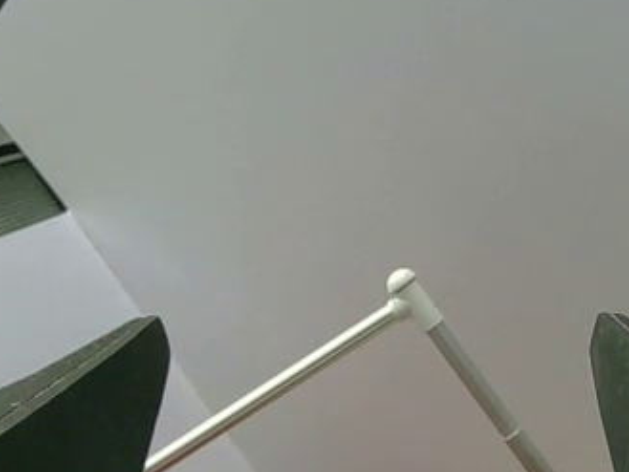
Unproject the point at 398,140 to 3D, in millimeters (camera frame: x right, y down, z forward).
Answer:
(103, -116, 910)

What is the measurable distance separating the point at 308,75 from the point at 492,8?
25.4 centimetres

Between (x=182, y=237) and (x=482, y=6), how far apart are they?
58.0 cm

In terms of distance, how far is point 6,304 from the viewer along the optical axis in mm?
1128

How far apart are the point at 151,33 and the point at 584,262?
654 mm

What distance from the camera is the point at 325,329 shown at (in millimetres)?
1069

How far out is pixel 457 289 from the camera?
93.6cm

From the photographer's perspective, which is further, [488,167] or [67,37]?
[67,37]

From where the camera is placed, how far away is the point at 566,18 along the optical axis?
75.7cm

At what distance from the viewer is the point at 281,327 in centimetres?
111.4

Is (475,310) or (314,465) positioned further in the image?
(314,465)

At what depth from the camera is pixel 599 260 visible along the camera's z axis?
0.824 metres

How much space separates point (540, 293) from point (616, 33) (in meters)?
0.313

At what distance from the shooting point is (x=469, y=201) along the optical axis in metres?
0.887

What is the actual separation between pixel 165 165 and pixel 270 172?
186mm

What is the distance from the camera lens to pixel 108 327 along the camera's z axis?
1.219 m

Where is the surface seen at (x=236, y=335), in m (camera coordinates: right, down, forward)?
(-0.117, 0.152, 1.167)

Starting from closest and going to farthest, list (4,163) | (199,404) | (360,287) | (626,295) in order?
(626,295)
(360,287)
(199,404)
(4,163)

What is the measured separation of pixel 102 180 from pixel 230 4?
390mm

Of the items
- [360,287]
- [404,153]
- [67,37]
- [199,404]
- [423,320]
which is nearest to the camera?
[423,320]

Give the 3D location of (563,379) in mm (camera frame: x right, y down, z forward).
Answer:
(307, 177, 898)

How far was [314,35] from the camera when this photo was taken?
92.3 centimetres

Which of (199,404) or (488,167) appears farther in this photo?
(199,404)
